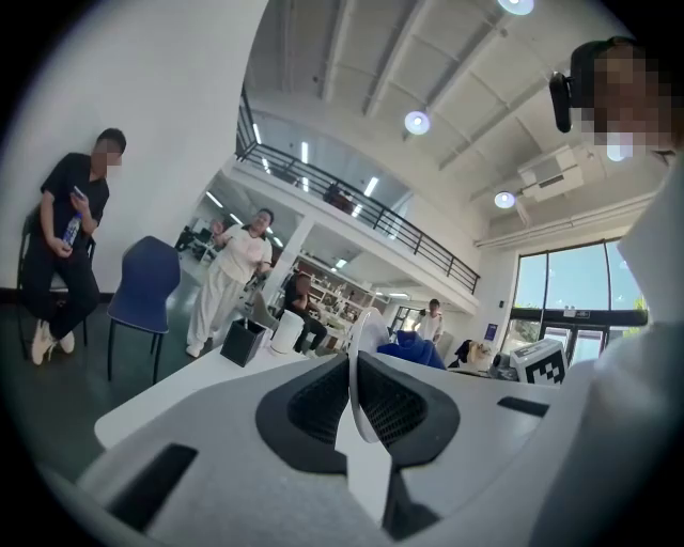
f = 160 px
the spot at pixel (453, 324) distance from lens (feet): 15
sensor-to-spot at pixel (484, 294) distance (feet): 13
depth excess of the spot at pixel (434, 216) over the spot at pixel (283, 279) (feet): 4
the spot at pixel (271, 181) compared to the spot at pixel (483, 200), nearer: spot at pixel (271, 181)
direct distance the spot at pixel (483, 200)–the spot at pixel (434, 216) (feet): 7
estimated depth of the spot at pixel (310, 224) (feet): 11
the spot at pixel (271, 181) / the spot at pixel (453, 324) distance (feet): 21
